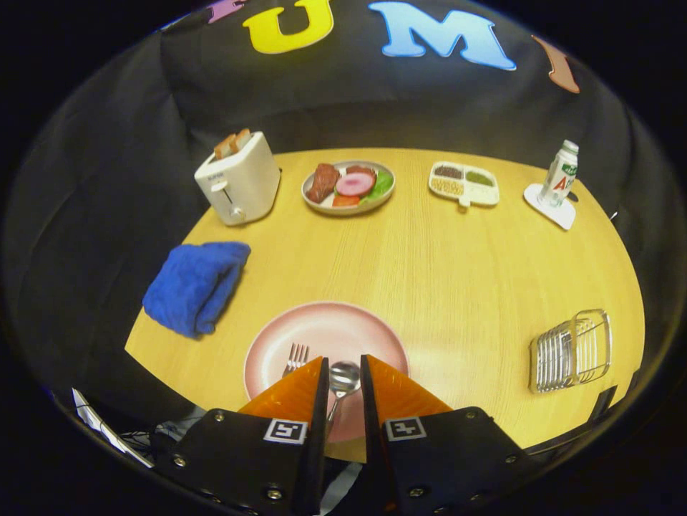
distance pixel column 343, row 267 to the round pink plate near column 340, row 334 (m): 0.127
distance the silver fork near column 295, row 357 to pixel column 270, row 349 (m): 0.038
distance pixel column 268, row 271 to pixel column 229, row 206 (m): 0.191
distance pixel column 190, row 150 to pixel column 537, row 280 (m): 1.296
